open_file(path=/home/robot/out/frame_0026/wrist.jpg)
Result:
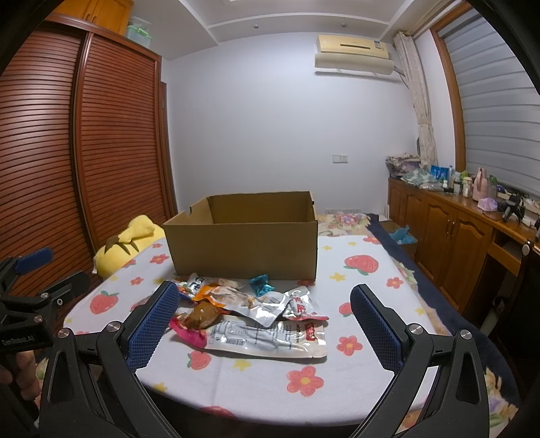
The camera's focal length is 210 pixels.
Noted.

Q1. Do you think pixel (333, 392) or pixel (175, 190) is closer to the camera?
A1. Pixel (333, 392) is in front.

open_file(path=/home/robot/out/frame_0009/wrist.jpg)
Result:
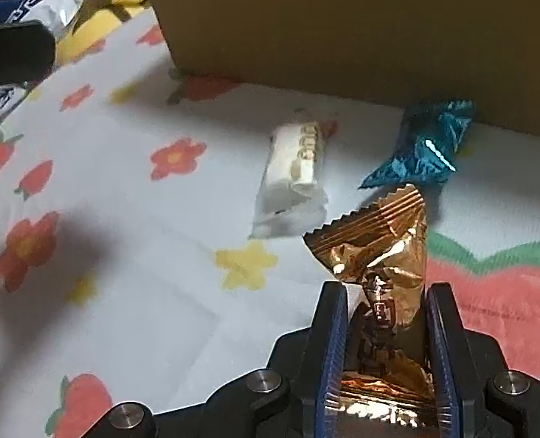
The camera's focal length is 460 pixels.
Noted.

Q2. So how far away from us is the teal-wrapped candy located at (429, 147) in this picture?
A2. 0.16 m.

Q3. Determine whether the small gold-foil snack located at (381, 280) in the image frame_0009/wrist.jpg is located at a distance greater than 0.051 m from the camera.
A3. Yes.

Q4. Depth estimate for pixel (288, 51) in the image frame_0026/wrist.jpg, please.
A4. That's 1.72 m.

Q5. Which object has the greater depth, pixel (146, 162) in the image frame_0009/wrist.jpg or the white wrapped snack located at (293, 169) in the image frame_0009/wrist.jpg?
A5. Farther: pixel (146, 162) in the image frame_0009/wrist.jpg

